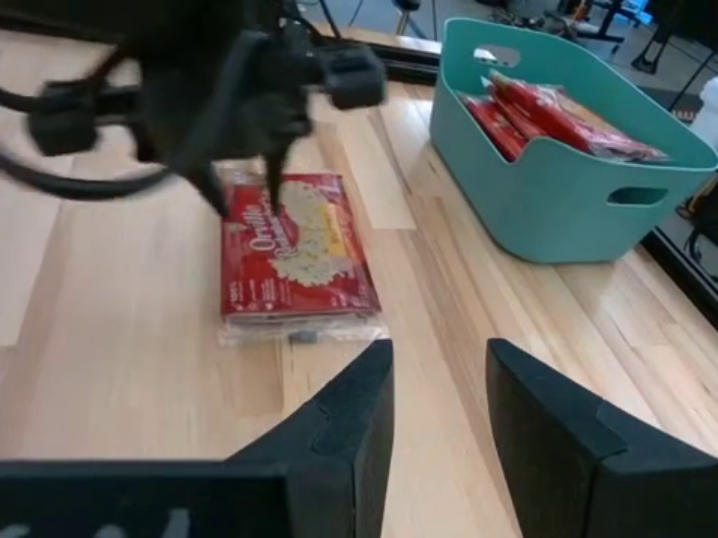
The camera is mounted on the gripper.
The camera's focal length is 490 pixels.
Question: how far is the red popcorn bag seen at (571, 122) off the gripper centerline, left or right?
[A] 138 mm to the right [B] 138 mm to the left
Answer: [A]

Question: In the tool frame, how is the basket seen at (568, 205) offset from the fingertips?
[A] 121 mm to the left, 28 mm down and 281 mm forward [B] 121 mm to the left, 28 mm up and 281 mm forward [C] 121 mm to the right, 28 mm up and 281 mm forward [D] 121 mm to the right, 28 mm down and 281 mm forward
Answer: [D]

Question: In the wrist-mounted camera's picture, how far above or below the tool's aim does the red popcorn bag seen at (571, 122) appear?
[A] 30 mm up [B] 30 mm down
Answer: [A]

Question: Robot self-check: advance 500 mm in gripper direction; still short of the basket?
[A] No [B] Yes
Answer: [A]

